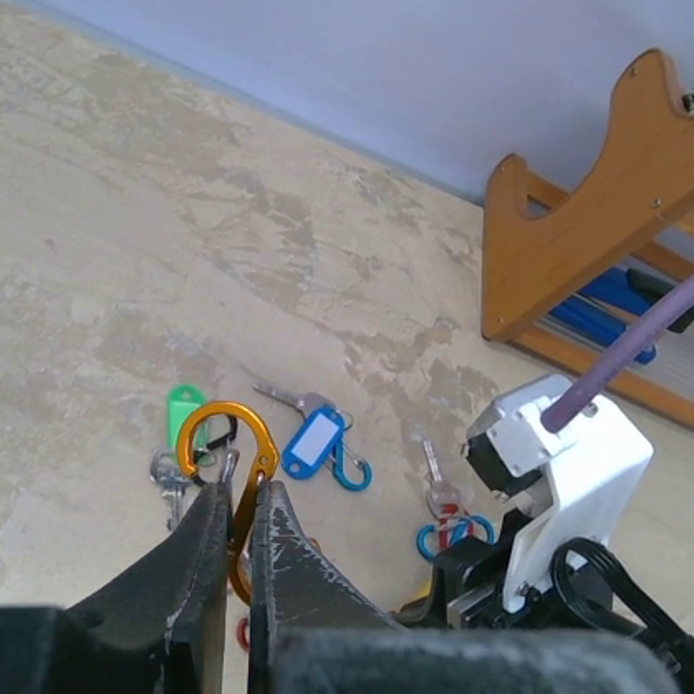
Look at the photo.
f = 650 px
(1) Which direction, right or left from the camera's perspective, does the green tag at <186, 393> travel if someone pushes it directly toward the blue clip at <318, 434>?
Solution: right
(2) Suppose the green tag at <186, 393> is to be moved into the blue clip's column of the photo. Is the needed shift toward the right?
Solution: yes
